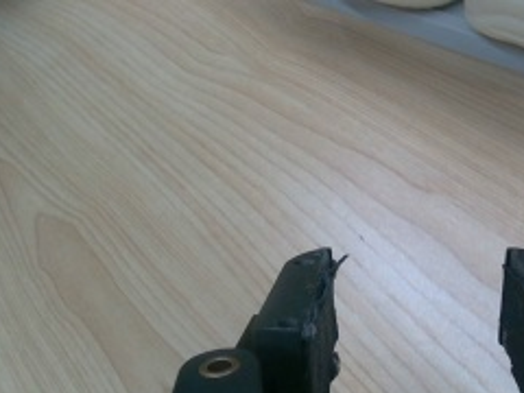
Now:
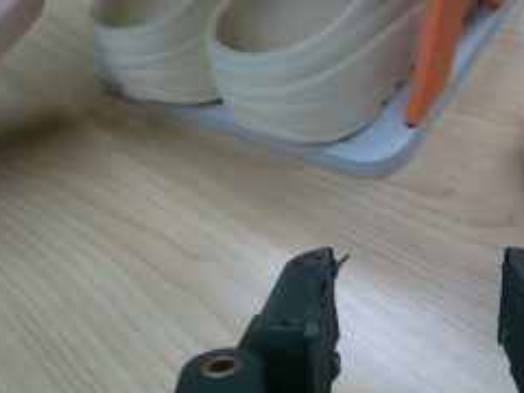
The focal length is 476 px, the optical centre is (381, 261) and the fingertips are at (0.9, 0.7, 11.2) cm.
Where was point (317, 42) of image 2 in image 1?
out of view
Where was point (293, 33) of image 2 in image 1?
out of view
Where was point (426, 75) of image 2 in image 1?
out of view
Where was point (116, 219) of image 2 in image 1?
[319, 136]
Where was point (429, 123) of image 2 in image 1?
out of view
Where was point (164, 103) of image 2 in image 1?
[374, 5]
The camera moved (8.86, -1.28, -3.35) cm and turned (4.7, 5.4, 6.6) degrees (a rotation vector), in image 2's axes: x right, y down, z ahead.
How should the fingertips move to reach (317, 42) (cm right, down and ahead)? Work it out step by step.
In image 1: out of view, so can't triangulate
Depth by eye ≈ 20.5 cm
Right of the camera = (x − centre x) × depth ÷ focal length = (317 − 381) × 20.5 ÷ 476 = -2.8 cm
Down from the camera = (y − centre y) × depth ÷ focal length = (42 − 261) × 20.5 ÷ 476 = -9.4 cm
Offset = (right, down, depth) − fingertips = (-2.8, -9.4, 20.5) − (0.9, 0.7, 11.2) = (-3.7, -10.1, 9.3) cm
Would closing now pinch that exact spot? no
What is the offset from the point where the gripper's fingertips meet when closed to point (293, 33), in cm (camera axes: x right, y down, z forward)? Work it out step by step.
In image 1: out of view, so can't triangulate
Depth by eye ≈ 24.2 cm
Right of the camera = (x − centre x) × depth ÷ focal length = (293 − 381) × 24.2 ÷ 476 = -4.5 cm
Down from the camera = (y − centre y) × depth ÷ focal length = (33 − 261) × 24.2 ÷ 476 = -11.6 cm
Offset = (right, down, depth) − fingertips = (-4.5, -11.6, 24.2) − (0.9, 0.7, 11.2) = (-5.4, -12.3, 13.0) cm
Would closing now pinch that exact spot? no
